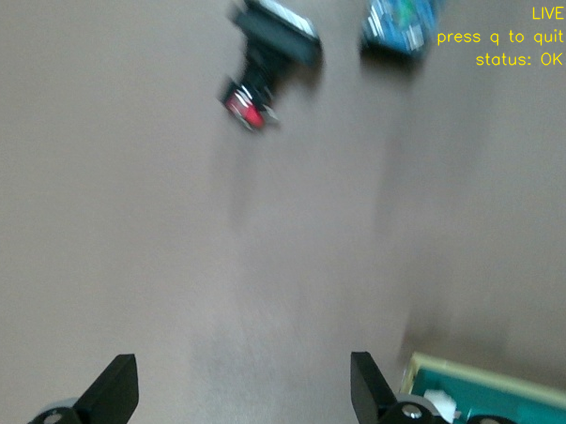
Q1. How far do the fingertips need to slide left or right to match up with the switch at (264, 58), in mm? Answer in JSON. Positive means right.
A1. {"right_mm": 9}

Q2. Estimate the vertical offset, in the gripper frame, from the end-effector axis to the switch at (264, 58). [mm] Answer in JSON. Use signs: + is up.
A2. {"up_mm": 149}

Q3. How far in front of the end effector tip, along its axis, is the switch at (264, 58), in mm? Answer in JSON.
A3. {"answer_mm": 59}

